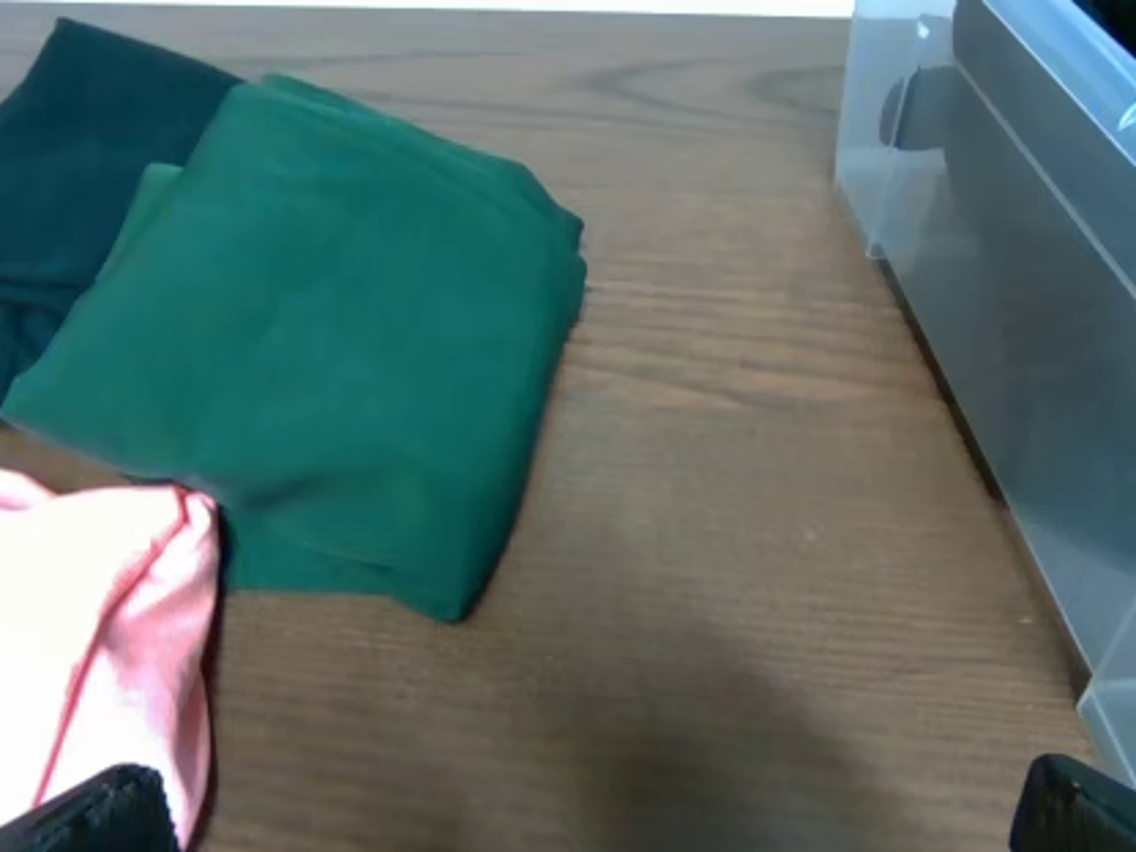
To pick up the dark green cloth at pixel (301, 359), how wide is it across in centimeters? 12.6 centimeters
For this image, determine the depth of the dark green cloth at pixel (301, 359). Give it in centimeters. 23.8 centimeters
